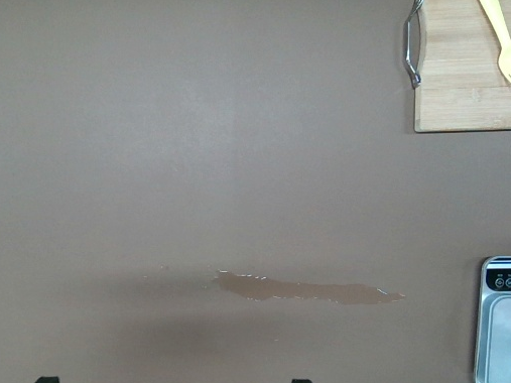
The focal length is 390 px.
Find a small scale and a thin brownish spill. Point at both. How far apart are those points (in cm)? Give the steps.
Small scale: pixel (497, 359), depth ~ 54.9 cm
Thin brownish spill: pixel (257, 288), depth ~ 57.6 cm
Gap in the image plane ~ 35.1 cm
Depth gap = 57.6 - 54.9 = 2.7 cm
Distance = sqrt(gap in the image plane**2 + depth gap**2) = sqrt(35.1**2 + 2.7**2) = 35.2 cm
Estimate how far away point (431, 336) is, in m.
0.580
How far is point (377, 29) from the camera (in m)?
0.526
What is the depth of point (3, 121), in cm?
54.9
